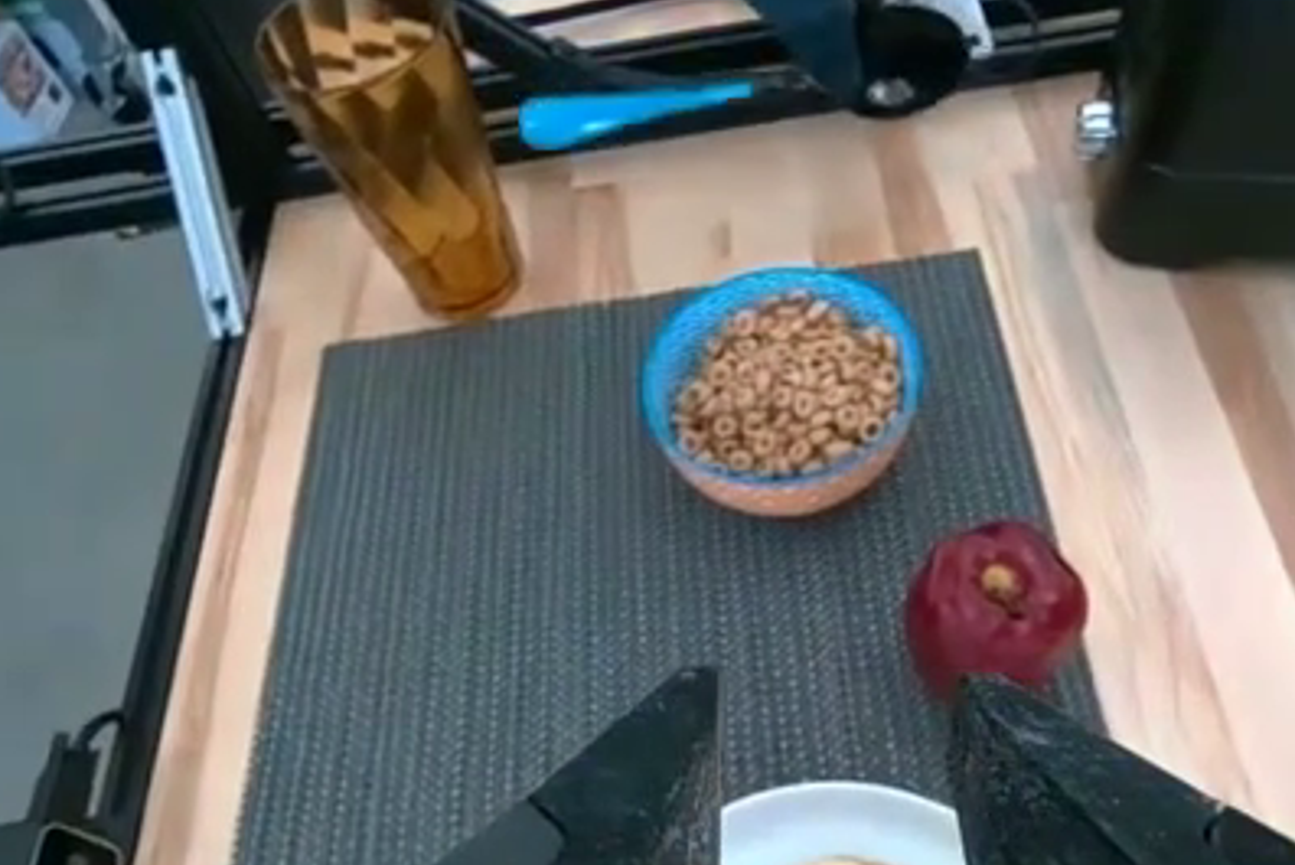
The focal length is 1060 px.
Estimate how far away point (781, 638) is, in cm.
46.7
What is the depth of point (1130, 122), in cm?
50.4
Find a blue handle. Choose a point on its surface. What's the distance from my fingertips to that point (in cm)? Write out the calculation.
Where the fingertips would meet: at (839, 717), depth ≈ 10.9 cm
Blue handle: at (634, 106), depth ≈ 64.8 cm
Forward = object depth - fingertip depth = 64.8 - 10.9 = 53.9 cm
Right of the fingertips ≈ -7.4 cm
Down from the fingertips ≈ -28.4 cm
Total distance = sqrt(forward^2 + right^2 + down^2) = sqrt(53.9^2 + (-7.4)^2 + (-28.4)^2) = 61.4 cm
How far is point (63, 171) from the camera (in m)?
0.704
